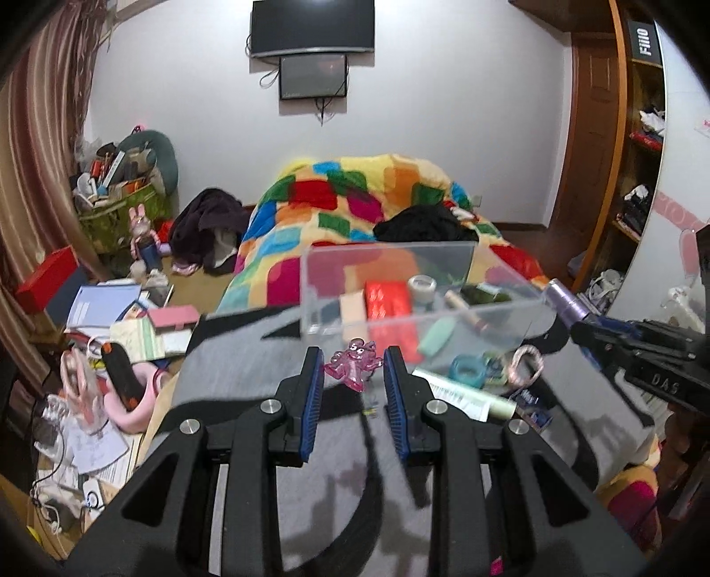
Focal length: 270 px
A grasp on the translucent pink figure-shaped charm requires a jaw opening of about 2.0 centimetres.
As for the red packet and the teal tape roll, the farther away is the red packet.
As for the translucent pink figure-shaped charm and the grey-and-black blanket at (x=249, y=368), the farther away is the grey-and-black blanket.
